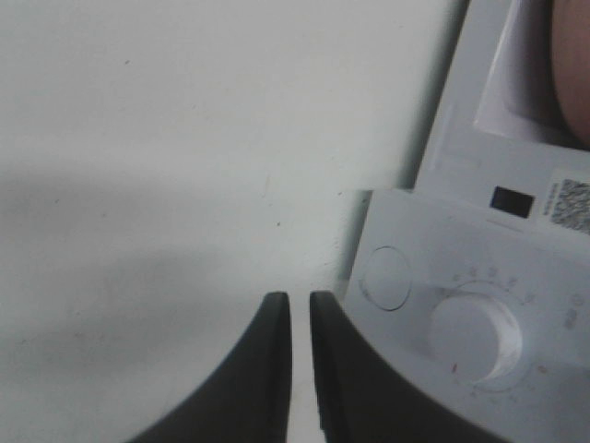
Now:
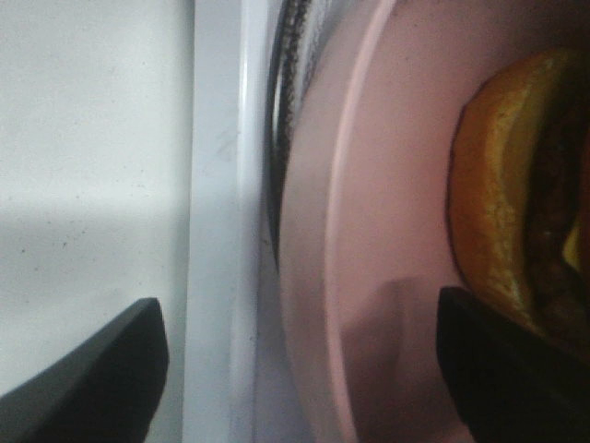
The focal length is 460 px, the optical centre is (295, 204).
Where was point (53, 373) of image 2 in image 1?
on the gripper
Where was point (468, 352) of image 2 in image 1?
on the gripper
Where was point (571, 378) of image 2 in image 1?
on the gripper
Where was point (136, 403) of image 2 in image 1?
on the gripper
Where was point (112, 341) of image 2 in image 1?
on the gripper
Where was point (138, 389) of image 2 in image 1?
on the gripper
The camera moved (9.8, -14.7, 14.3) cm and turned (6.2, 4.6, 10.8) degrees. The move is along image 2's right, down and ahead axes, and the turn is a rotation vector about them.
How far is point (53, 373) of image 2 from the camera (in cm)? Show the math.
In image 1: it moves with the camera, so can't triangulate
Depth by eye ≈ 7.8 cm
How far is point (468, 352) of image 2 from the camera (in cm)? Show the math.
In image 1: it moves with the camera, so can't triangulate
Depth by eye ≈ 10.3 cm
